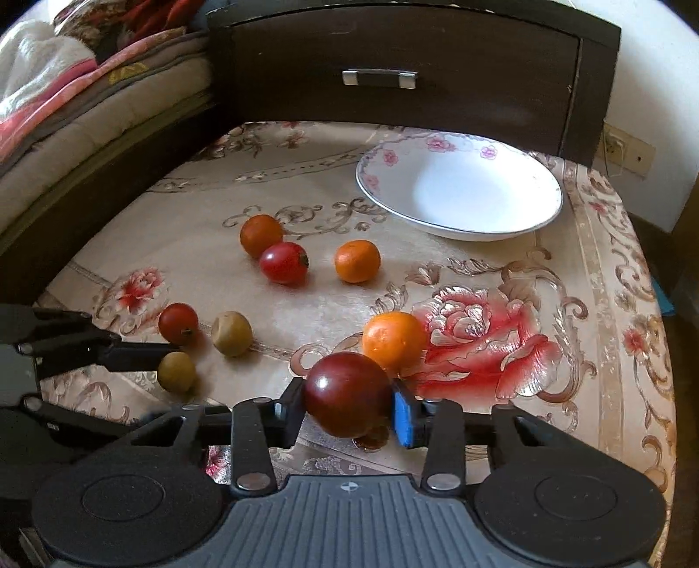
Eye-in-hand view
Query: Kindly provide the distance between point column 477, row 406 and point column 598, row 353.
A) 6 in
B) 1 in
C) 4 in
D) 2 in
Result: C
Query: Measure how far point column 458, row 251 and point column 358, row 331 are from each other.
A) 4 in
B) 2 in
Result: A
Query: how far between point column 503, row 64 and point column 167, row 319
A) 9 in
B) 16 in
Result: B
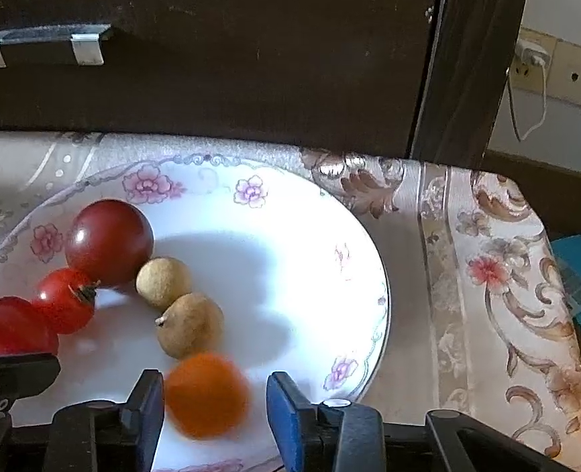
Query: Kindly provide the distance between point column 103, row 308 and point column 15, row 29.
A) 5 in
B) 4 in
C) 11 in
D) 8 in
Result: D
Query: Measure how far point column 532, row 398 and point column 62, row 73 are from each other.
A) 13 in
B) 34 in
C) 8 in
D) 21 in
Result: A
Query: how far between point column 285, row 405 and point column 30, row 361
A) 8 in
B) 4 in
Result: B
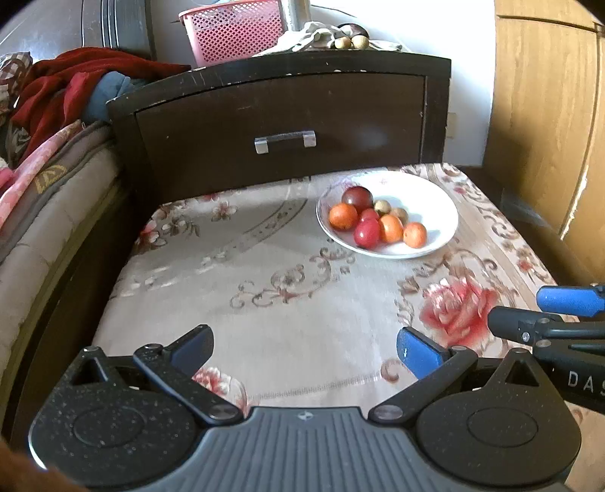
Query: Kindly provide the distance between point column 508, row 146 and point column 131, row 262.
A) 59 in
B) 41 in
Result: B
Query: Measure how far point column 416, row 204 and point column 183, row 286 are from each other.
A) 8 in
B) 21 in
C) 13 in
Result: C
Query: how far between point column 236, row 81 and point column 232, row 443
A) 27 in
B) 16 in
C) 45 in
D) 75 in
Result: B
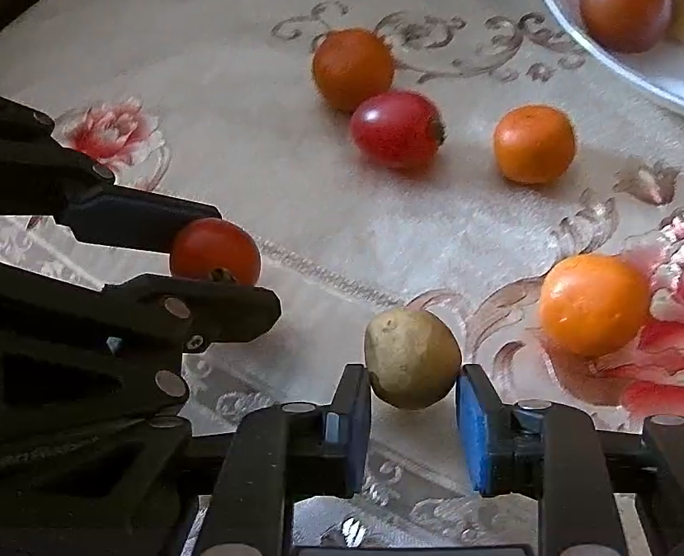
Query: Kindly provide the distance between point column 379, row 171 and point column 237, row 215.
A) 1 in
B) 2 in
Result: B
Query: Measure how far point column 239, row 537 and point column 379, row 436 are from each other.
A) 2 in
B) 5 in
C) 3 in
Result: B
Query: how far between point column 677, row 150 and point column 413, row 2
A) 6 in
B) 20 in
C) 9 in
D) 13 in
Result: A
